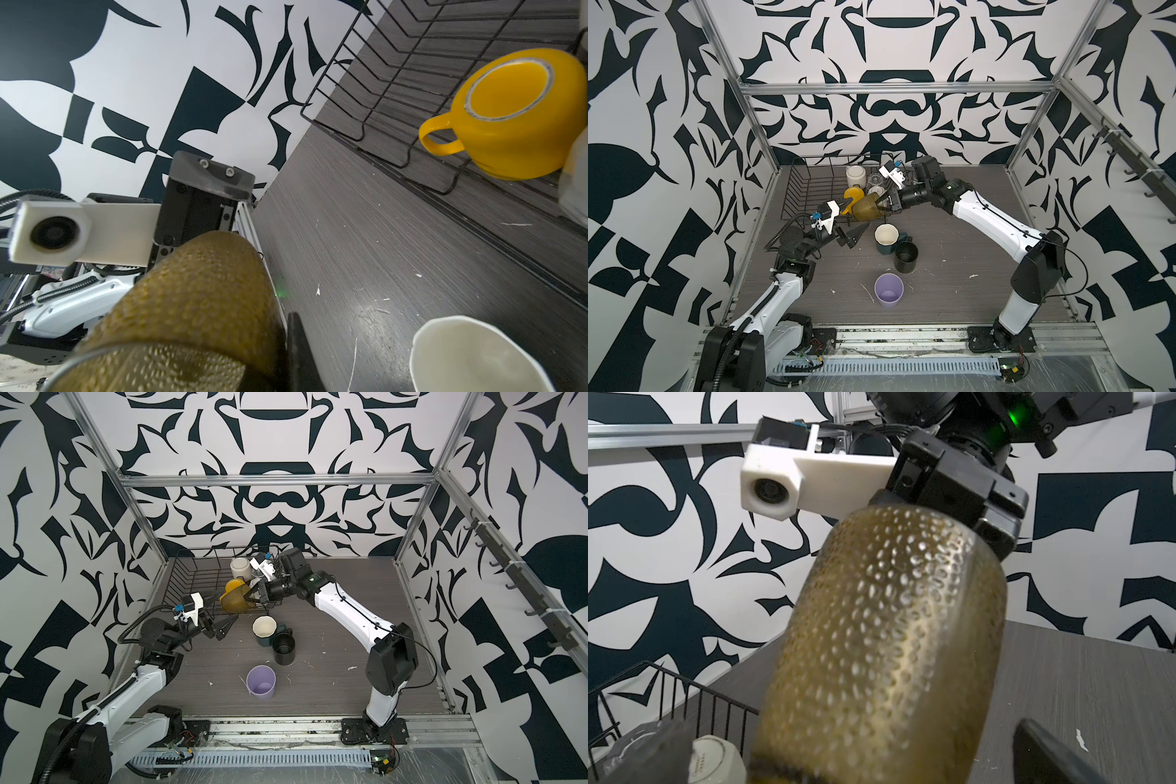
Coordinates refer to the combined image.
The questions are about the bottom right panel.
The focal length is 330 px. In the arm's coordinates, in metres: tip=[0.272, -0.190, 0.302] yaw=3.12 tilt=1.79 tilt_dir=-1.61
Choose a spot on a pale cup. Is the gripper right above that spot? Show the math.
Pale cup: pixel (715, 778)
Where the gripper would land: (845, 741)
Error right in the picture: about -0.119 m
Error up in the picture: about 0.135 m (measured in the arm's xy plane; from this camera angle, the point appears below the landing spot)
Picture right, in the arm's axes = (cos(yaw), sin(yaw)) = (cos(3.12), sin(3.12)) = (-1.000, 0.022)
Picture up, in the arm's axes = (-sin(yaw), cos(yaw)) = (-0.022, -1.000)
Move = error right * picture right + error up * picture up = -0.119 * (-1.000, 0.022) + 0.135 * (-0.022, -1.000) = (0.116, -0.138) m
New position = tip + move = (0.272, -0.190) + (0.116, -0.138) = (0.388, -0.328) m
Length of the move = sqrt(0.116^2 + (-0.138)^2) = 0.180 m
Lined up (within 0.02 m)? 0.180 >= 0.02, so no
